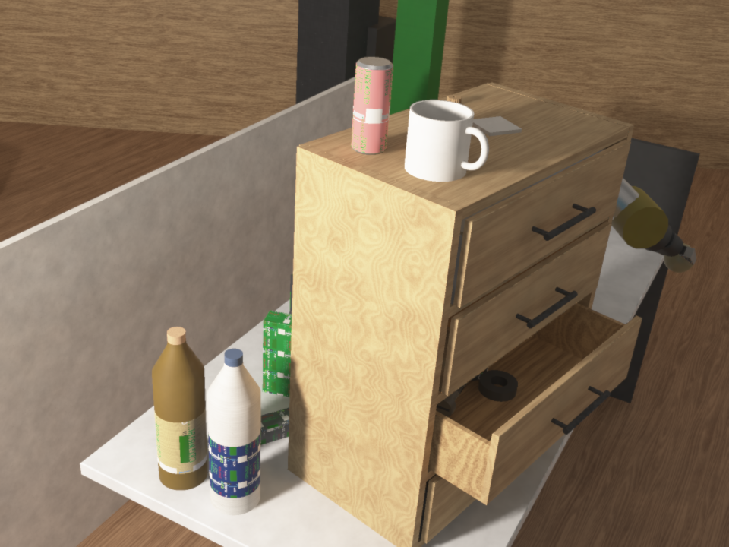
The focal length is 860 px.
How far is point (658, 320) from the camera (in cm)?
331.3
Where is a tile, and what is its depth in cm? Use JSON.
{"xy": [496, 126], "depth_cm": 140.3}
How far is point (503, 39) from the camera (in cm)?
441.6
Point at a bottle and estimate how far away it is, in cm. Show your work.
Position in the image: (234, 437)
Endpoints: (208, 431), (260, 431)
Size in pixels = 260 - 208 = 52 px
Real size ≈ 8.5 cm
Distance from the camera = focal length × real size / size in pixels = 860 × 8.5 / 52 = 140.6 cm
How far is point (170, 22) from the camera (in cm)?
439.1
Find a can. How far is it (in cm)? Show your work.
Position in the image: (371, 105)
Endpoints: (367, 154), (375, 57)
Size in pixels = √((375 - 367)² + (154 - 57)²) = 97 px
Real size ≈ 14.0 cm
Distance from the camera = focal length × real size / size in pixels = 860 × 14.0 / 97 = 124.1 cm
